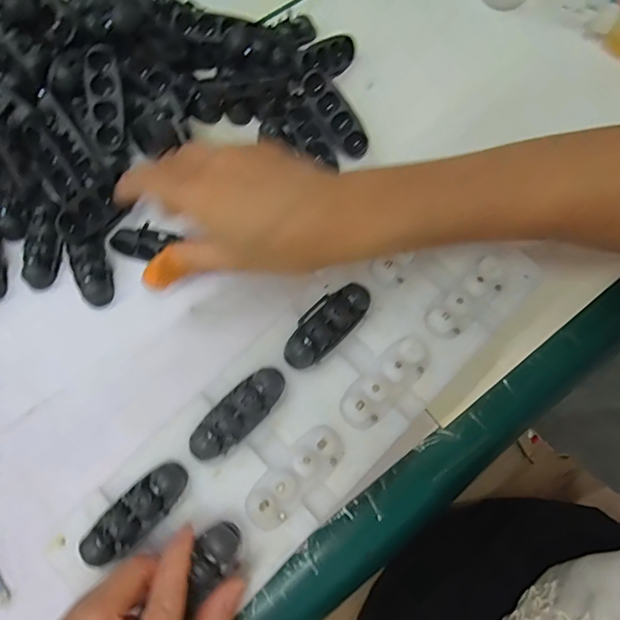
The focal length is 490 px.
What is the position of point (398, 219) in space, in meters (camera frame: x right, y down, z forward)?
(0.045, -0.047, 0.252)

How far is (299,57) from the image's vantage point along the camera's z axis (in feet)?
1.114

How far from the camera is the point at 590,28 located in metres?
0.380

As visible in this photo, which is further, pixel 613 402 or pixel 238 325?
pixel 613 402

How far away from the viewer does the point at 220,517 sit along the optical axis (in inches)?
10.39

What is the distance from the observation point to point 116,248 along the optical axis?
0.327 meters

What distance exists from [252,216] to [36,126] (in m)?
0.176

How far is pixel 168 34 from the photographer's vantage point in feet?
1.145

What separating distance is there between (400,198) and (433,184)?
0.062 ft

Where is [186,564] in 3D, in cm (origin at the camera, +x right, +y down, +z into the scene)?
(-5.8, 11.8, 22.8)

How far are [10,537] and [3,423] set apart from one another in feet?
0.217

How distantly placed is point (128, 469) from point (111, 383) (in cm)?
5.8

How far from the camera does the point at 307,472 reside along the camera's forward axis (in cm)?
26.6

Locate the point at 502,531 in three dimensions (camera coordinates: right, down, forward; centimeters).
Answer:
(16.2, 18.6, 41.2)

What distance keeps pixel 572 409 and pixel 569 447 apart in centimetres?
10.2

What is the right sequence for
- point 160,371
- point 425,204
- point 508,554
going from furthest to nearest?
point 508,554
point 160,371
point 425,204

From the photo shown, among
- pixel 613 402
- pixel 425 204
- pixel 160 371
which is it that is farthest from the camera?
pixel 613 402

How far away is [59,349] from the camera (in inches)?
12.38

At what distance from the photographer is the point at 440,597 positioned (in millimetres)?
390

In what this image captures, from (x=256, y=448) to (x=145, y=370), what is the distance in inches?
3.50

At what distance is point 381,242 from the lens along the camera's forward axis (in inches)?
10.04

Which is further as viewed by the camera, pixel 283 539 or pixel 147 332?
pixel 147 332

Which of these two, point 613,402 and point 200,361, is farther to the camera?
point 613,402
